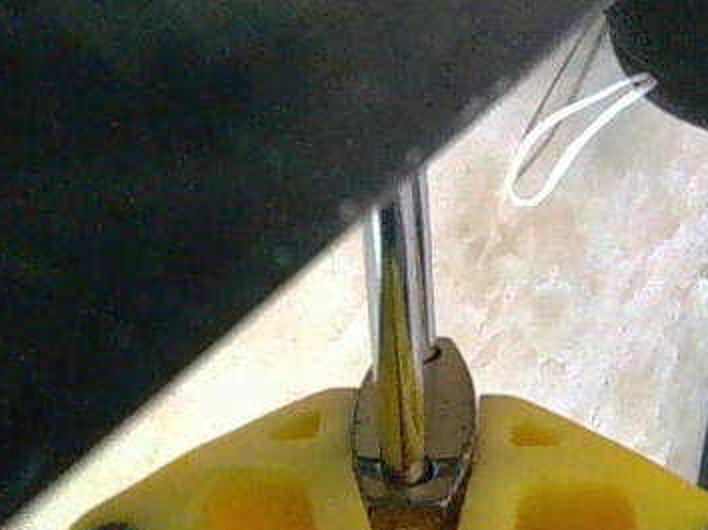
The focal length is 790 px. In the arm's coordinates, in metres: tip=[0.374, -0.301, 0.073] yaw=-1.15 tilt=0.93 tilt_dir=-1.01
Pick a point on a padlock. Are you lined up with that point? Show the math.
Padlock: pixel (415, 455)
Where the gripper would land if it went straight down: (141, 295)
Offset right in the picture ≈ -0.010 m, ignoring height (the point only appears right of the landing spot because of the viewpoint)
Offset up in the picture ≈ 0.009 m, ignoring height (the point only appears below the landing spot because of the viewpoint)
Picture right, in the arm's axes = (cos(yaw), sin(yaw)) = (cos(-1.15), sin(-1.15)) = (0.408, -0.913)
Picture up, in the arm's axes = (-sin(yaw), cos(yaw)) = (0.913, 0.408)
Move = offset right · picture right + offset up · picture up = -0.010 · (0.408, -0.913) + 0.009 · (0.913, 0.408) = (0.004, 0.013) m
Goal = tip + move = (0.374, -0.301) + (0.004, 0.013) = (0.378, -0.288) m
Length of the move = √(0.004² + 0.013²) = 0.014 m
Lined up (within 0.02 m)? 0.014 < 0.02, so yes
